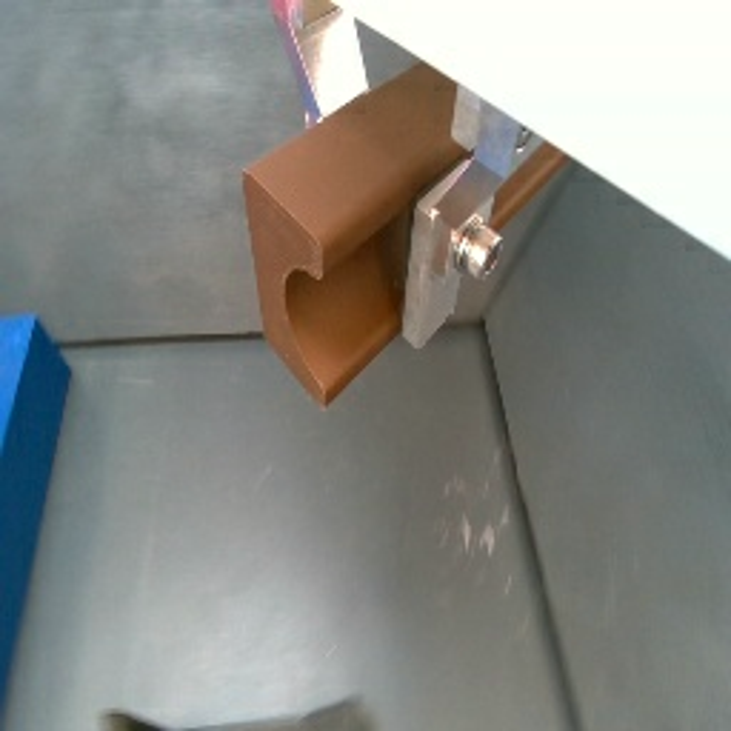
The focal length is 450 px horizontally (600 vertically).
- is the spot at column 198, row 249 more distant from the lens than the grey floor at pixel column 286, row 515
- Yes
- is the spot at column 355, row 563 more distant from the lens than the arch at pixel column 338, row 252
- Yes
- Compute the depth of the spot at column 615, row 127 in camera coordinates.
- The estimated depth of the spot at column 615, row 127 from the camera is 6.9 centimetres.
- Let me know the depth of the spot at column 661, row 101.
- The spot at column 661, row 101 lies at roughly 6.4 centimetres from the camera.
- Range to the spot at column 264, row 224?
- The spot at column 264, row 224 is at a depth of 10.8 centimetres.
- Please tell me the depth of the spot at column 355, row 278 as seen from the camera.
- The camera sees the spot at column 355, row 278 at a depth of 13.5 centimetres.
